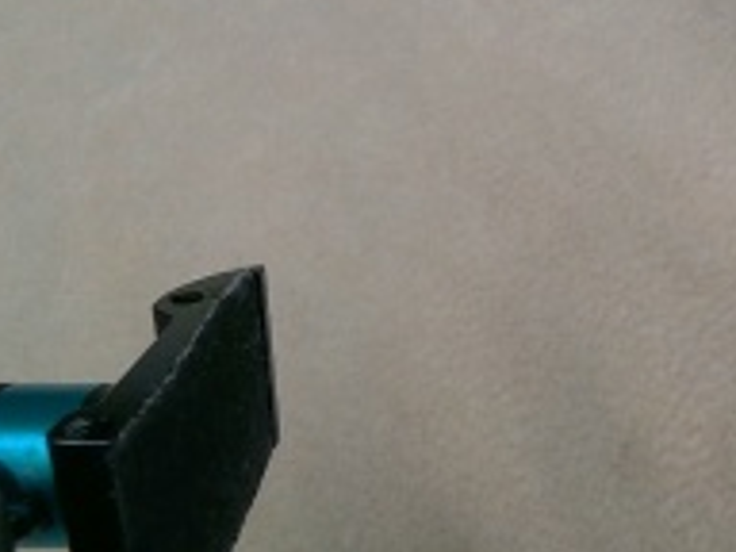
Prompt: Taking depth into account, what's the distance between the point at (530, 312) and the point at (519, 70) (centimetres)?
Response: approx 7.0 cm

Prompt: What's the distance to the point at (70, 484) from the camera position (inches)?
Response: That's 2.7 in.

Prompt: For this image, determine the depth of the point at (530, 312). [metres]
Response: Somewhere near 0.177 m.

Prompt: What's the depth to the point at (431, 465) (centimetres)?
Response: It's about 16.3 cm away.

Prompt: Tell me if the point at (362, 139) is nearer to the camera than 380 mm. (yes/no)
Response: Yes.

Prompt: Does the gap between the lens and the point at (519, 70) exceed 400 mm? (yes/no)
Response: No.

